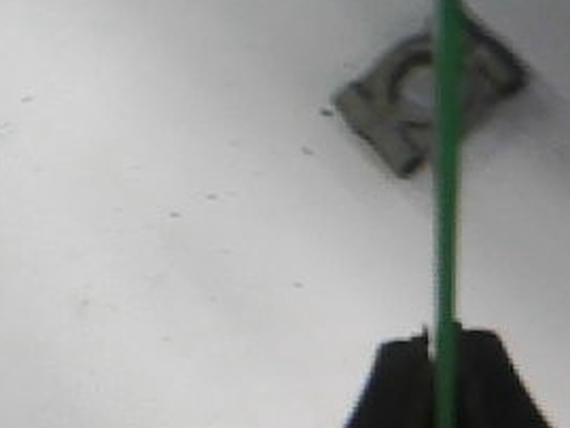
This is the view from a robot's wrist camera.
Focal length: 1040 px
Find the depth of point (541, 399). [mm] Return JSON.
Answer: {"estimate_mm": 300}
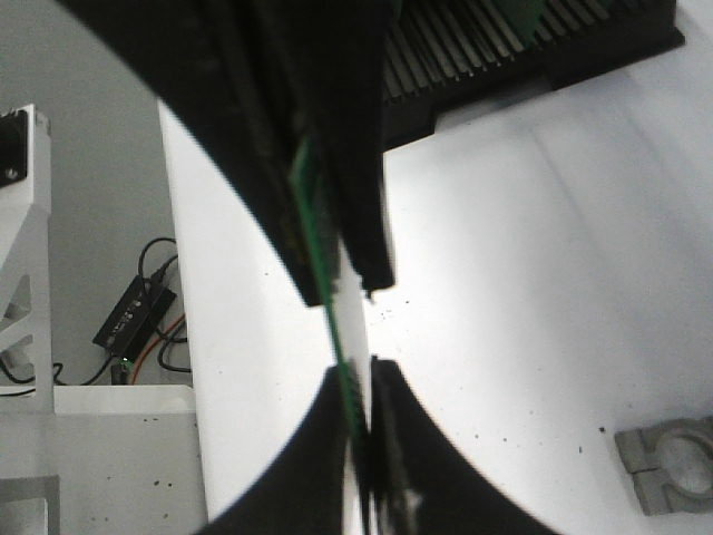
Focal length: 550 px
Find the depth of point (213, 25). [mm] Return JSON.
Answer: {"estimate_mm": 80}
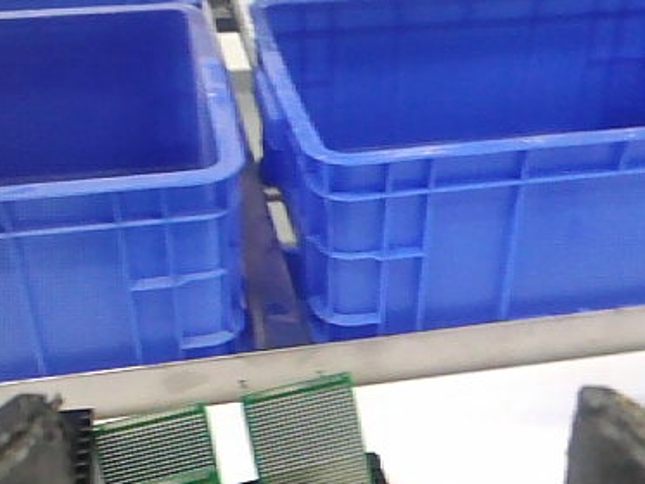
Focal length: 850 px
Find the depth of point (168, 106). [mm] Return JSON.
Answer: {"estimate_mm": 802}
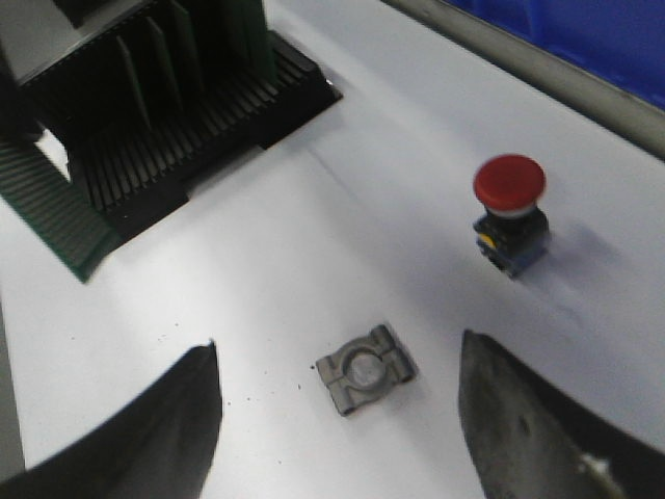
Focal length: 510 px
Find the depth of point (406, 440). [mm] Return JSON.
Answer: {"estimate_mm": 299}
